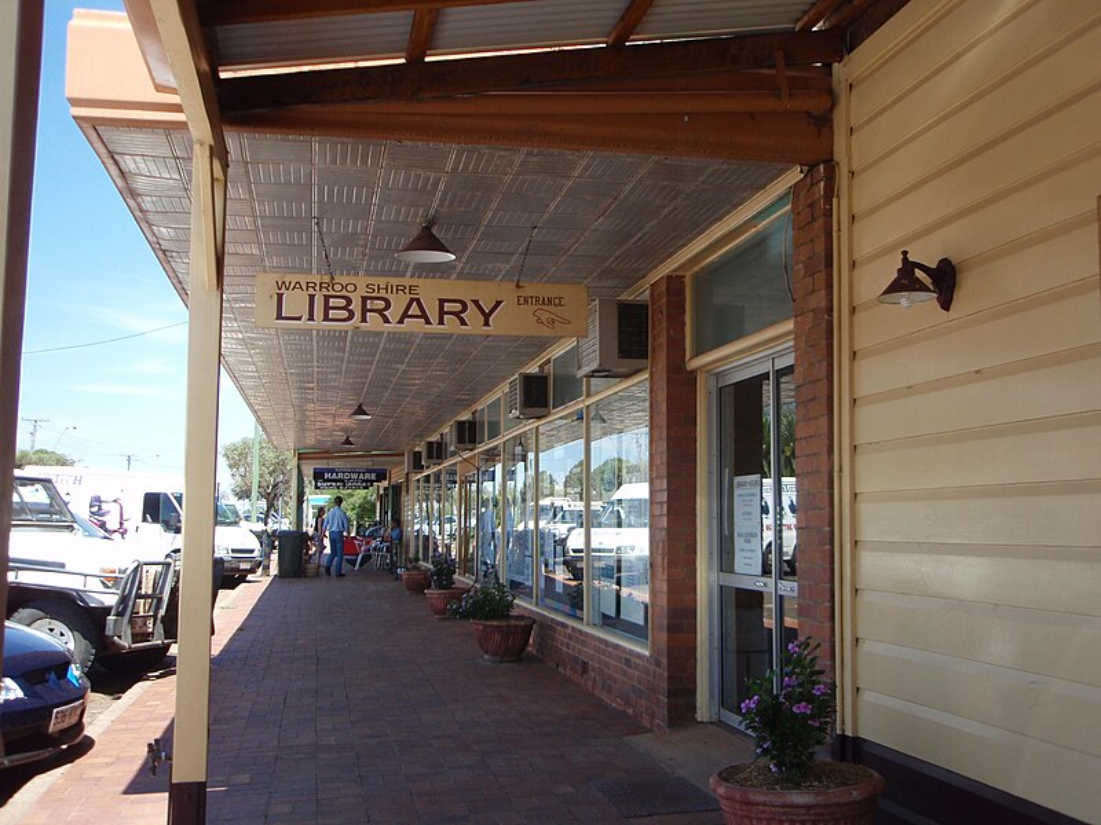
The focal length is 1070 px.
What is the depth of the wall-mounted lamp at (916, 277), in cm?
421.9
